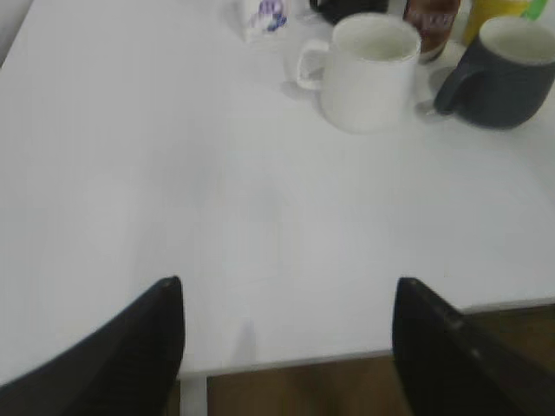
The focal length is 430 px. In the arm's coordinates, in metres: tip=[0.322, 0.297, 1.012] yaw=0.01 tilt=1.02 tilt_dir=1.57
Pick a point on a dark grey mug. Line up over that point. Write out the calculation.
Dark grey mug: at (507, 73)
Where the gripper would land: below the picture
Offset right in the picture ≈ 0.206 m
Offset up in the picture ≈ 0.282 m
Picture right, in the arm's axes = (cos(yaw), sin(yaw)) = (cos(0.01), sin(0.01)) = (1.000, 0.010)
Picture up, in the arm's axes = (-sin(yaw), cos(yaw)) = (-0.010, 1.000)
Move = offset right × picture right + offset up × picture up = 0.206 × (1.000, 0.010) + 0.282 × (-0.010, 1.000) = (0.203, 0.284) m
Target = tip + move = (0.322, 0.297) + (0.203, 0.284) = (0.525, 0.581) m
Distance to move = √(0.203² + 0.284²) = 0.349 m
Lined up before the move (within 0.02 m)? 0.349 ≥ 0.02, so no
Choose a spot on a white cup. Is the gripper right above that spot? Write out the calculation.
White cup: at (368, 71)
Where the gripper would land: below the picture
Offset right in the picture ≈ 0.077 m
Offset up in the picture ≈ 0.272 m
Picture right, in the arm's axes = (cos(yaw), sin(yaw)) = (cos(0.01), sin(0.01)) = (1.000, 0.010)
Picture up, in the arm's axes = (-sin(yaw), cos(yaw)) = (-0.010, 1.000)
Move = offset right × picture right + offset up × picture up = 0.077 × (1.000, 0.010) + 0.272 × (-0.010, 1.000) = (0.074, 0.273) m
Target = tip + move = (0.322, 0.297) + (0.074, 0.273) = (0.396, 0.570) m
Distance to move = √(0.074² + 0.273²) = 0.283 m
Lined up (within 0.02 m)? 0.283 ≥ 0.02, so no
